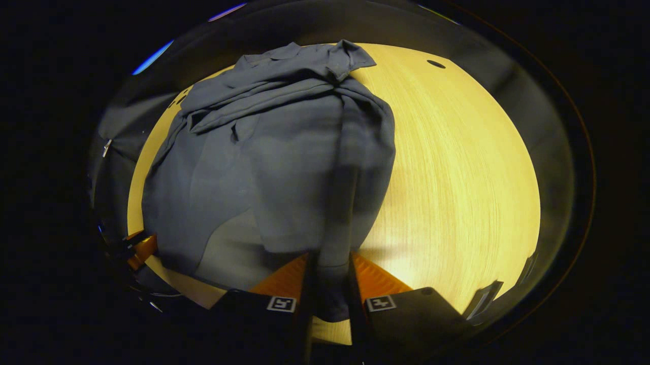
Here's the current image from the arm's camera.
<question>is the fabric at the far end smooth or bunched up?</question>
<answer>bunched up and wrinkled</answer>
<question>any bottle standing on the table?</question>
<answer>No, no bottle there.</answer>
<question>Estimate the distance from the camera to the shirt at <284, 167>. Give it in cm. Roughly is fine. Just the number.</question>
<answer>16</answer>
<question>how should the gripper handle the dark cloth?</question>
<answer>Pinch it by an edge and lift slowly so it doesn't bunch up more.</answer>
